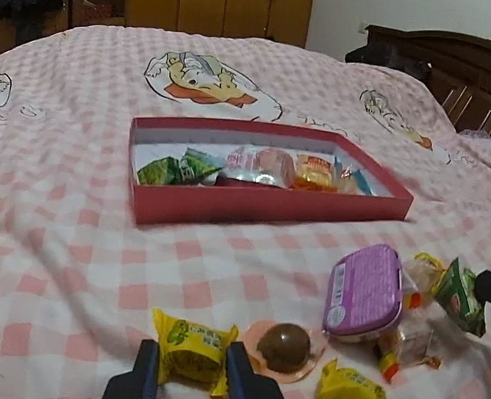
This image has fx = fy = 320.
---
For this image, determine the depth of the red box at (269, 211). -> 250 millimeters
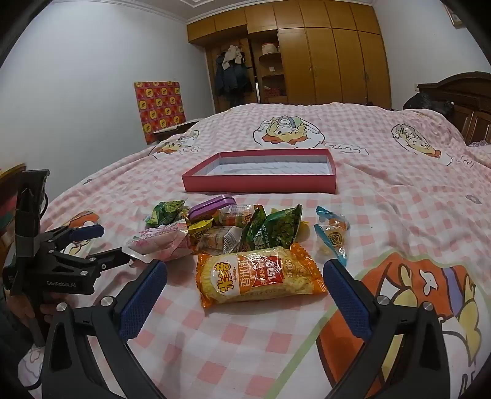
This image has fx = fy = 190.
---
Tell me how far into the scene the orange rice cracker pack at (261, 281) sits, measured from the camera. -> 134 millimeters
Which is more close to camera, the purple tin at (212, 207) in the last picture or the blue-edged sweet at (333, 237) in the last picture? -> the blue-edged sweet
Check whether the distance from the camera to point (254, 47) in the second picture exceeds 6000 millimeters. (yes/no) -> no
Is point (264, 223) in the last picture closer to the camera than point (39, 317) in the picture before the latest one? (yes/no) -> no
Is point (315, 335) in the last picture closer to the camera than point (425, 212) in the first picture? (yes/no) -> yes
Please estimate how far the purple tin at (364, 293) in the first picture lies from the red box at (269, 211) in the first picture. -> 110 millimeters
